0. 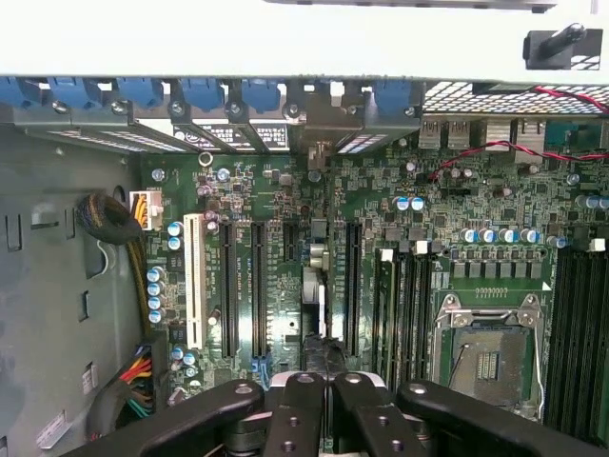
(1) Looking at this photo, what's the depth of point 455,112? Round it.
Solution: roughly 0.20 metres
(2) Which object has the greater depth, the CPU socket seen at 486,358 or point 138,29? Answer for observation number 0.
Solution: the CPU socket seen at 486,358
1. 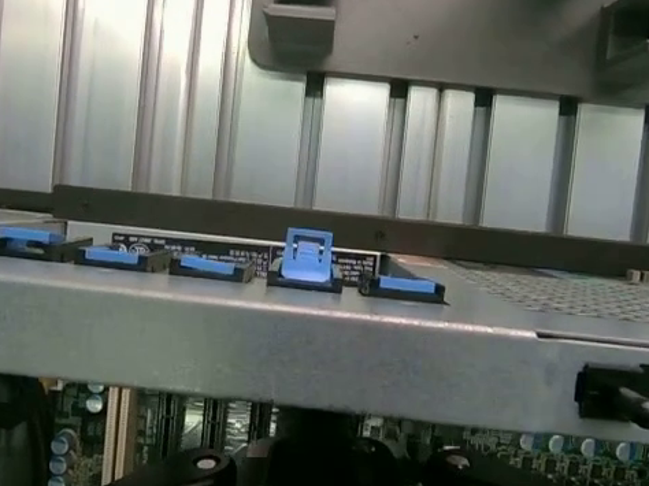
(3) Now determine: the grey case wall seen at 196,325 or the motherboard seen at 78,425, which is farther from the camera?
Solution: the motherboard
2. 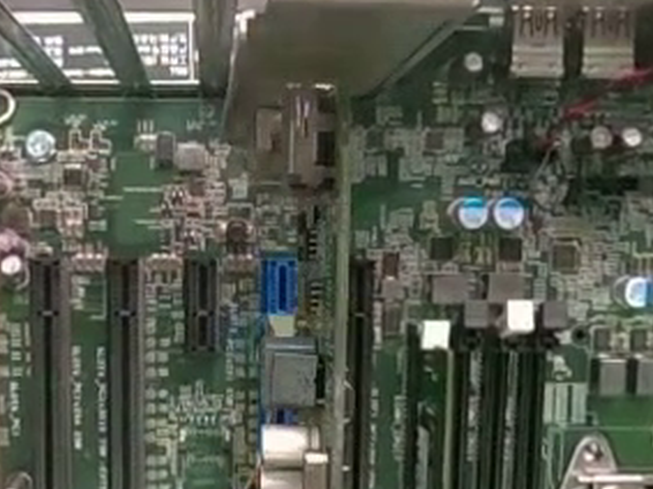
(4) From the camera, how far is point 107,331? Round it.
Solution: roughly 0.24 metres
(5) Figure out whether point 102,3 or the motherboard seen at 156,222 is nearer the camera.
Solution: point 102,3
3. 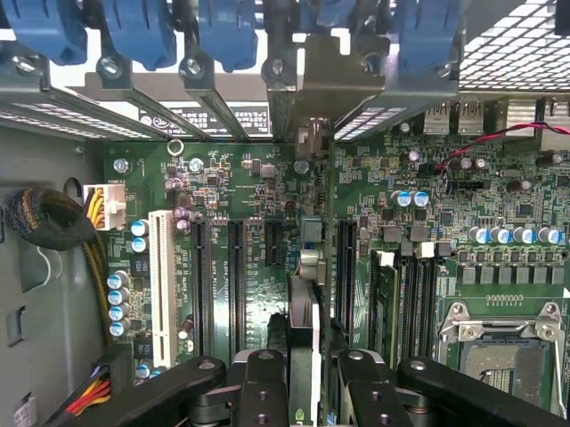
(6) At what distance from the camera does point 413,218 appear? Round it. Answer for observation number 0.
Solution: roughly 0.24 metres
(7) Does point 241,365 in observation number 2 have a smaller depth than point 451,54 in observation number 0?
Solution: no
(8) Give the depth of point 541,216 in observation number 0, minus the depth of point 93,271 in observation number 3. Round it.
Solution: 0.06 metres
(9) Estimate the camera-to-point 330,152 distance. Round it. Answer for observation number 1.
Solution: roughly 0.25 metres
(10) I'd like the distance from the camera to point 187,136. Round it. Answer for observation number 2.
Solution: roughly 0.24 metres
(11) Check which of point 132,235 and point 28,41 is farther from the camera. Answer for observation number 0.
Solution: point 132,235
